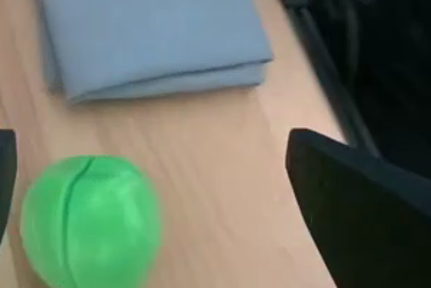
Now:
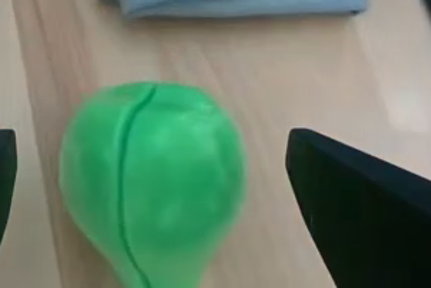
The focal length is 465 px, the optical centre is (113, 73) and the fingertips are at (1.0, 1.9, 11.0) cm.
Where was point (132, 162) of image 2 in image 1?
[73, 219]
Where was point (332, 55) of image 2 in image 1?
[239, 119]
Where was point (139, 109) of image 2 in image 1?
[77, 179]
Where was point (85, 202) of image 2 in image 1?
[41, 254]
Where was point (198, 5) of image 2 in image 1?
[129, 88]
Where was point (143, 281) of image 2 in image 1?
out of view
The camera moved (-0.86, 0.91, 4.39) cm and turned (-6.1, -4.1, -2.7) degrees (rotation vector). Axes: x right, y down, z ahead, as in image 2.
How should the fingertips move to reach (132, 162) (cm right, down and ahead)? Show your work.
Match in image 1: (73, 219)
Lens distortion: small
Corrected for the turn = (73, 219) rotated by (6.1, 4.1, 2.7) degrees = (102, 165)
Parallax in x = 102 − 132 = -30 px
Pixels from centre = 102 − 113 = -11 px
Depth = (focal length × move right − pixels from centre × move ahead) / parallax = (465 × (-0.86) − (-11) × 4.39) / (-30) = (-399.9 − (-48.29)) / (-30) = -351.61 / (-30) = 11.7 cm
Right of the camera = (x − centre x) × depth / focal length = (132 − 113) × 11.7 / 465 = 0.5 cm
Down from the camera = (y − centre y) × depth / focal length = (162 − 73) × 11.7 / 465 = 2.2 cm
From the fingertips = (right, down, depth) − fingertips = (0.5, 2.2, 11.7) − (1.0, 1.9, 11.0) = (-0.5, 0.3, 0.7) cm
Would closing now pinch that exact spot? maybe
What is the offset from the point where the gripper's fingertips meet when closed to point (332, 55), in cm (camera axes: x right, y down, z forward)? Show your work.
Match in image 1: (239, 119)
Lens distortion: small
Corrected for the turn = (239, 119) rotated by (6.1, 4.1, 2.7) degrees = (273, 77)
Parallax in x = 273 − 332 = -59 px
Pixels from centre = 273 − 113 = 160 px
Depth = (focal length × move right − pixels from centre × move ahead) / parallax = (465 × (-0.86) − 160 × 4.39) / (-59) = (-399.9 − 702.4) / (-59) = -1102.3 / (-59) = 18.7 cm
Right of the camera = (x − centre x) × depth / focal length = (332 − 113) × 18.7 / 465 = 8.8 cm
Down from the camera = (y − centre y) × depth / focal length = (55 − 73) × 18.7 / 465 = -0.7 cm
From the fingertips = (right, down, depth) − fingertips = (8.8, -0.7, 18.7) − (1.0, 1.9, 11.0) = (7.8, -2.6, 7.7) cm
Would closing now pinch that exact spot? no
